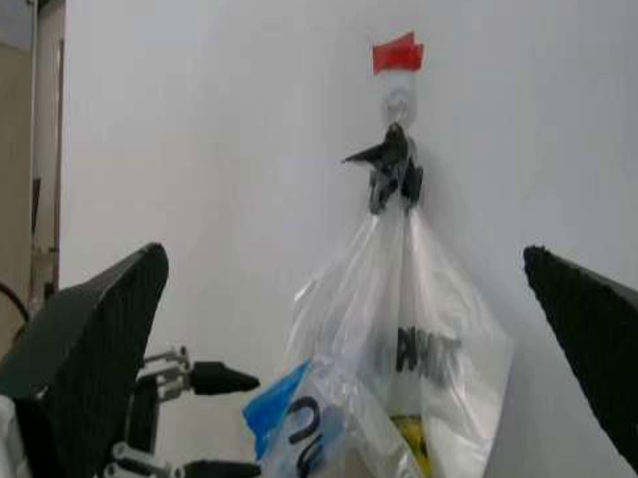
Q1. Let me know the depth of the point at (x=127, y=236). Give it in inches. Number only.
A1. 29.9

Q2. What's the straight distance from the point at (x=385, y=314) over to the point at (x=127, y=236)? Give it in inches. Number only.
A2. 20.5

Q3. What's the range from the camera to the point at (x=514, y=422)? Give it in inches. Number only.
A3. 15.7

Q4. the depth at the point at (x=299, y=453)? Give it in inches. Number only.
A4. 13.7

